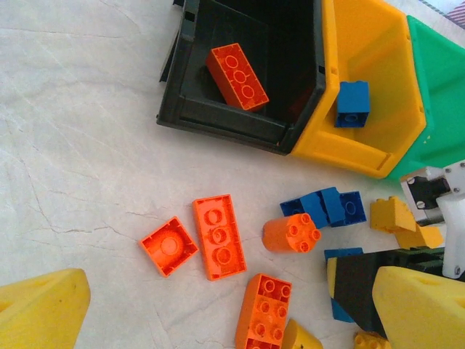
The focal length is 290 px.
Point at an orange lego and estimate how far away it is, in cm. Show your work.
Position in the image: (233, 74)
Edges: (218, 88), (252, 69)
Size in pixels = sqrt((252 - 218)**2 + (88 - 69)**2) = 39 px
Physical size ~ 3.6 cm
Distance = focal length * physical size / size in pixels = 290 * 3.6 / 39 = 26.8 cm
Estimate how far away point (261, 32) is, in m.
0.320
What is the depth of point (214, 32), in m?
0.293
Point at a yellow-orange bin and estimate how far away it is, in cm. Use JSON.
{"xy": [365, 32], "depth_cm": 32.7}
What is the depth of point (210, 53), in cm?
25.8
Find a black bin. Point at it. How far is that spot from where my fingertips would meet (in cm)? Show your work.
Where the fingertips would meet: pixel (230, 283), depth ~ 9.3 cm
Black bin: pixel (278, 33), depth ~ 30.3 cm
Forward = object depth - fingertip depth = 30.3 - 9.3 = 21.0 cm
Right of the fingertips ~ 5.3 cm
Down from the fingertips ~ -18.7 cm
Straight-line distance = sqrt(forward**2 + right**2 + down**2) = sqrt(21.0**2 + 5.3**2 + (-18.7)**2) = 28.6 cm
